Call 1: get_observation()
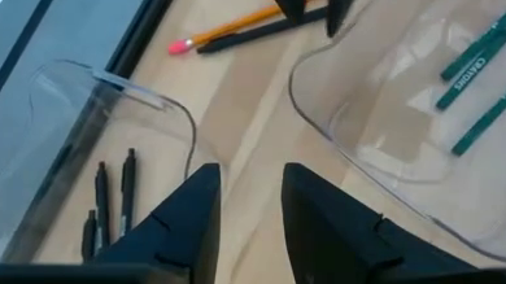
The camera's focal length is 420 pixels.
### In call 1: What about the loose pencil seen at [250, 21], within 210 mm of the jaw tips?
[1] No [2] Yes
1

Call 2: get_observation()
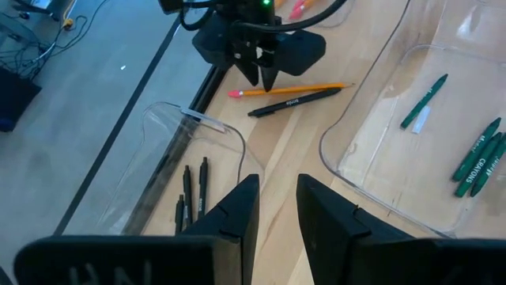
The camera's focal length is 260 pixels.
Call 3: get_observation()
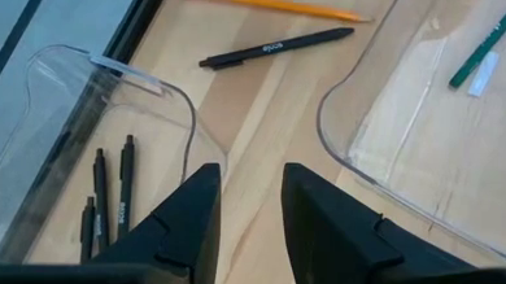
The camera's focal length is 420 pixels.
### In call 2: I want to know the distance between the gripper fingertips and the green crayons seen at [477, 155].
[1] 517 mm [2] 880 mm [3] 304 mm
3

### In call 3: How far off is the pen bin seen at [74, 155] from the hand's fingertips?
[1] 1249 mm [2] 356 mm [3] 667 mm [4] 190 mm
2

